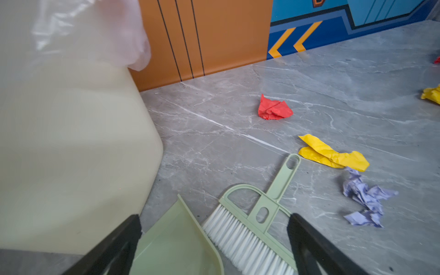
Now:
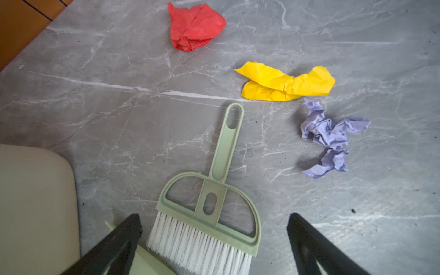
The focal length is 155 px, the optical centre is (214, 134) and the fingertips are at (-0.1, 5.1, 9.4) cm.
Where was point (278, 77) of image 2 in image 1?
[328, 149]
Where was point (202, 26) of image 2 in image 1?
[280, 109]
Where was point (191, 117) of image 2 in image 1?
[258, 154]
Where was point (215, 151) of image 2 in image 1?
[274, 180]
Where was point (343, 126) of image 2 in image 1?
[376, 190]
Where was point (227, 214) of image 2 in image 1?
[275, 230]
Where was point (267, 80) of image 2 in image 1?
[319, 148]
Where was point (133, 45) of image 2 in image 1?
[230, 105]
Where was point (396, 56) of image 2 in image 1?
[414, 168]
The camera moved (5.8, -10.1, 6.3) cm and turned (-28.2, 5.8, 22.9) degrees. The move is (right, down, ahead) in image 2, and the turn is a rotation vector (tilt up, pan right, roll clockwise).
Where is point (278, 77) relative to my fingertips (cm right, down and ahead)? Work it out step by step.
Match in image 1: (328, 149)
Lens distortion: small, but non-square pixels can throw off triangulation
Depth ≈ 15.2 cm
Right of the camera ≈ 6.3 cm
Down from the camera ≈ -5.3 cm
Offset = (right, down, depth) − fingertips = (6.3, -5.3, 15.2) − (-0.1, 5.1, 9.4) = (6.4, -10.4, 5.8) cm
Would closing now pinch that exact spot? no
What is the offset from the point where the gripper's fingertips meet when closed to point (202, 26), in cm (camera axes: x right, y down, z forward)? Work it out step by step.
Match in image 1: (280, 109)
Lens distortion: small
Without the rotation = (280, 109) rotated by (28.2, -5.8, -22.9) degrees = (242, -9)
Shift in x = 242 − 202 = 40 px
Pixels from centre = 242 − 214 = 28 px
Depth = (focal length × move right − pixels from centre × move ahead) / shift = (155 × 5.8 − 28 × 6.3) / 40 = (899 − 176.4) / 40 = 722.6 / 40 = 18.1 cm
Right of the camera ≈ -1.4 cm
Down from the camera ≈ -11.9 cm
Offset = (right, down, depth) − fingertips = (-1.4, -11.9, 18.1) − (-0.1, 5.1, 9.4) = (-1.3, -17.0, 8.7) cm
Would closing now pinch that exact spot? no
